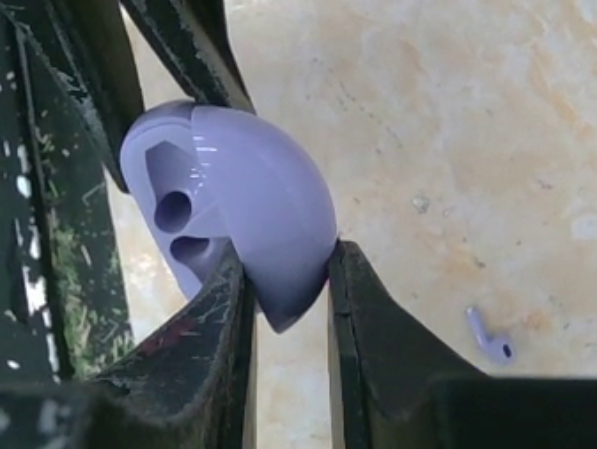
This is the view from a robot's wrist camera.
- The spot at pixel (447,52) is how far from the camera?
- About 37.1 cm.
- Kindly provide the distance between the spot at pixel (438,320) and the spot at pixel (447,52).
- The distance is about 14.3 cm.
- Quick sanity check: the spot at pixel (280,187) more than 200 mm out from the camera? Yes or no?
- No.
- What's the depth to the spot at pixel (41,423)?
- The camera is 3.5 cm from the spot at pixel (41,423).
